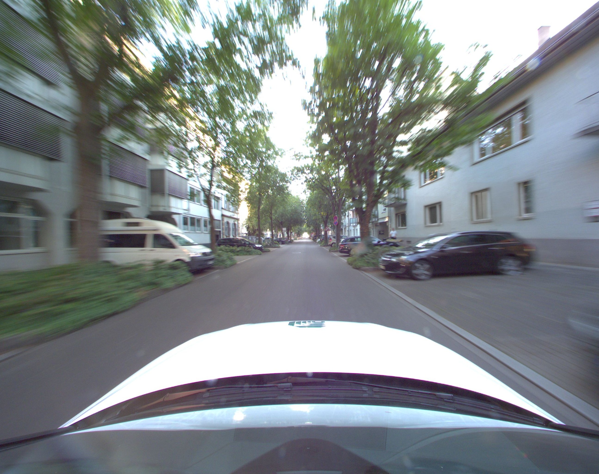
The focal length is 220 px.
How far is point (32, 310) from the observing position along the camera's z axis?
389 centimetres

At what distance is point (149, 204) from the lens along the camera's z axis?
51.4 feet

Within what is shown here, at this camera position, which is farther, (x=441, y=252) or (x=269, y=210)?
(x=269, y=210)

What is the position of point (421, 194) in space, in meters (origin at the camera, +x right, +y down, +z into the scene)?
(9.13, -3.12, 17.37)

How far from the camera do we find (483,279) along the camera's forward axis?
637 centimetres

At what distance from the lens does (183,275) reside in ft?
25.8

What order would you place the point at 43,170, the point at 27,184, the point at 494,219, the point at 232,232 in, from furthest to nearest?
the point at 232,232 > the point at 494,219 > the point at 43,170 > the point at 27,184

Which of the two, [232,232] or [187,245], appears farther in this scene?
[232,232]

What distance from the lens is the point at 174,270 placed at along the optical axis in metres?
7.79

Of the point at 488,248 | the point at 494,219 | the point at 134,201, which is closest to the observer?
the point at 488,248

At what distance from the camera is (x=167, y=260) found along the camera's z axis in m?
9.21

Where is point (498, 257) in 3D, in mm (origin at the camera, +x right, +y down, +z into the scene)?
(6092, 663, 7024)

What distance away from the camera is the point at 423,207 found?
56.2ft

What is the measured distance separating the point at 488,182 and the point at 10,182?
62.8 ft

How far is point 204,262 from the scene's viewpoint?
9567mm

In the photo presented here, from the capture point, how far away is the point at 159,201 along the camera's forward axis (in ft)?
51.6

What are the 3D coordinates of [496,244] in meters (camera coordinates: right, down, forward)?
(6.19, 0.27, 7.19)

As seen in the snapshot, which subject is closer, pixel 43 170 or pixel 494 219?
pixel 43 170

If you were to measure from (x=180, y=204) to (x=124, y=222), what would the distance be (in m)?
8.52

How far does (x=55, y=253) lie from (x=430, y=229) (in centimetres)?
2105

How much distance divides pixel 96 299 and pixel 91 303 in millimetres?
207

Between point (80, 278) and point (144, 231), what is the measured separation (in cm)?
458

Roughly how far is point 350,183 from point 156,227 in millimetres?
9537
